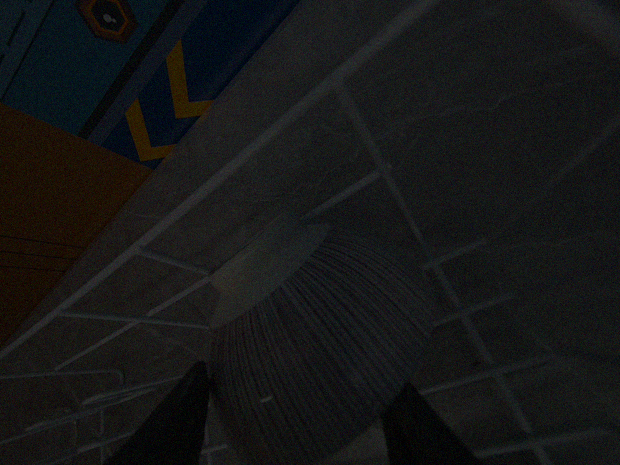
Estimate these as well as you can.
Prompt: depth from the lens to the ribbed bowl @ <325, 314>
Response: 0.082 m

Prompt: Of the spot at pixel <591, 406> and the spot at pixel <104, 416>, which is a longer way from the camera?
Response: The spot at pixel <104, 416>

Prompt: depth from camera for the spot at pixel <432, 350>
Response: 0.158 m

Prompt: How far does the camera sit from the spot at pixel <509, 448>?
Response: 0.137 m

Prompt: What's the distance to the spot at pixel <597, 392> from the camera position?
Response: 0.128 m

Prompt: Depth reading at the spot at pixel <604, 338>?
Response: 0.129 m

